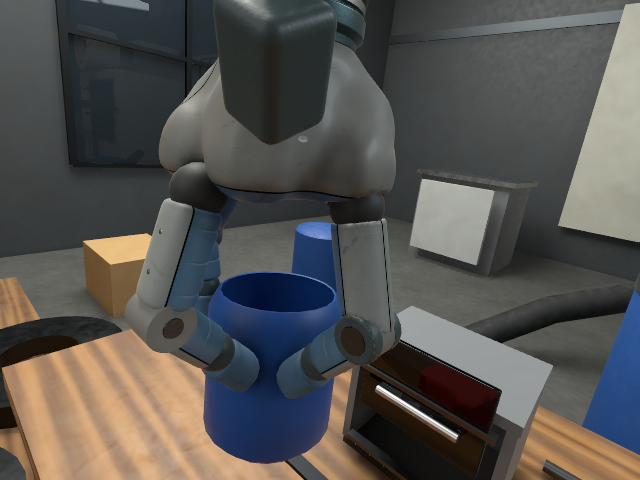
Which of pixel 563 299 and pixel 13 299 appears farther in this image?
pixel 563 299

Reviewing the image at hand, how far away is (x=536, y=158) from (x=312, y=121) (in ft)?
18.952

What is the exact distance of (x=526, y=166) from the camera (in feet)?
16.349

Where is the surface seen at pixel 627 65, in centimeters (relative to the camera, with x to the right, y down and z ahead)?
(354.4, -201.1, 406.5)

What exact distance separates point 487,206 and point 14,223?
4386mm

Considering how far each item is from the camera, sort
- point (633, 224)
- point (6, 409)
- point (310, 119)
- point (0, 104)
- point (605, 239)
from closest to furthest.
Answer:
point (310, 119) → point (6, 409) → point (0, 104) → point (633, 224) → point (605, 239)

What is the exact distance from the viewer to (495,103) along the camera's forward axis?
5.139 meters

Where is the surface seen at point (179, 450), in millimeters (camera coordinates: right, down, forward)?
(-220, 330, 554)

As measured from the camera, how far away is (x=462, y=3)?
17.240ft

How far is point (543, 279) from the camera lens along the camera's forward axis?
13.303 feet

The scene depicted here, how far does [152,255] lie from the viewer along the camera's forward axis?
0.444ft

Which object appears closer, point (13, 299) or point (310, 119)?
point (310, 119)

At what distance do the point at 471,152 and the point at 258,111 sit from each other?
602.3 centimetres

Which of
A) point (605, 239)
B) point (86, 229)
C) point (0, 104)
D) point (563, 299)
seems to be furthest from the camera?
point (605, 239)

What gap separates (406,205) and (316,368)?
6.382 meters

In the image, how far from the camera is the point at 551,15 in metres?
4.566

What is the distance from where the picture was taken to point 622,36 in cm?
406.1

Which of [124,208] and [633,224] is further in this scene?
[633,224]

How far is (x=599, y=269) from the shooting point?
458.7cm

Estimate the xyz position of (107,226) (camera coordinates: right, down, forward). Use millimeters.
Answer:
(-2149, -137, 3567)

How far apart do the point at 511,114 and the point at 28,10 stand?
5486 mm

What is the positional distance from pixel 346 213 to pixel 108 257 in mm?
2570

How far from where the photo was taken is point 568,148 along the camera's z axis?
4.634 meters
